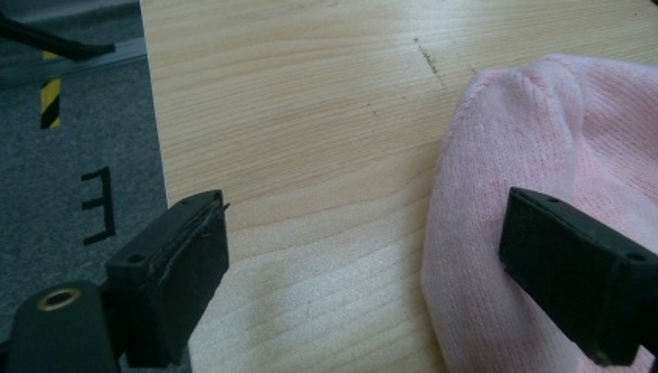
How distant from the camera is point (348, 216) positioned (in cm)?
14.8

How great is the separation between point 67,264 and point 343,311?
0.913 m

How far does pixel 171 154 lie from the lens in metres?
0.163

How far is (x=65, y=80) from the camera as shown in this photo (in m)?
1.041

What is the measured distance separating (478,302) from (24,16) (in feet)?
5.152

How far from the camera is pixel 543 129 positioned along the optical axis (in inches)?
4.74

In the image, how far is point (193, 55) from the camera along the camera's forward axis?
19.3cm

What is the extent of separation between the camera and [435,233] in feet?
0.416

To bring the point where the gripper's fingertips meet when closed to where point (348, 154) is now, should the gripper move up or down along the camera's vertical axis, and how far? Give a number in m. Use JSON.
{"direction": "up", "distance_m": 0.023}

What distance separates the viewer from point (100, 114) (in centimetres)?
97.8

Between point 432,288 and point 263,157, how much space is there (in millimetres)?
94

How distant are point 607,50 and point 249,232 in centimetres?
22.4

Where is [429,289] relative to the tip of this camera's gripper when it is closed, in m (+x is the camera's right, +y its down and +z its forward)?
(0.027, 0.031, 0.011)

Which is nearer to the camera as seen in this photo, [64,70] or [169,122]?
[169,122]

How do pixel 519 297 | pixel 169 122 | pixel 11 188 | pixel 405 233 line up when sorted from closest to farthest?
pixel 519 297, pixel 405 233, pixel 169 122, pixel 11 188

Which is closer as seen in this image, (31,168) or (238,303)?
(238,303)

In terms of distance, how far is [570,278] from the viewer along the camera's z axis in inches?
2.80

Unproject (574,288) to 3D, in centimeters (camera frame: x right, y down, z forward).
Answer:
(5.1, 2.1, 7.0)

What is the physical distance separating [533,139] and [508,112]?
14mm

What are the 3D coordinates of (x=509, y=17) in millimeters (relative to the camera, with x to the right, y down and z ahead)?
(112, -105, 207)

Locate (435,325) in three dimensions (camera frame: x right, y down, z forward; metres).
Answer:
(0.038, 0.051, 0.122)

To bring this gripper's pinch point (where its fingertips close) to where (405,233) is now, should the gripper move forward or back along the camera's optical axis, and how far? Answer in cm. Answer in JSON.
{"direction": "forward", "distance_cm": 3.0}

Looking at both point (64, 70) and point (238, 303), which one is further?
point (64, 70)

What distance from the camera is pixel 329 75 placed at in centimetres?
18.6

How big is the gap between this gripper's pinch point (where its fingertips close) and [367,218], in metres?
0.035

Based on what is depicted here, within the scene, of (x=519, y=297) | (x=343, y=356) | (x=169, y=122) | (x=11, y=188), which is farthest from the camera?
(x=11, y=188)

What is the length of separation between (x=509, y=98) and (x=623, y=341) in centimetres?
9.2
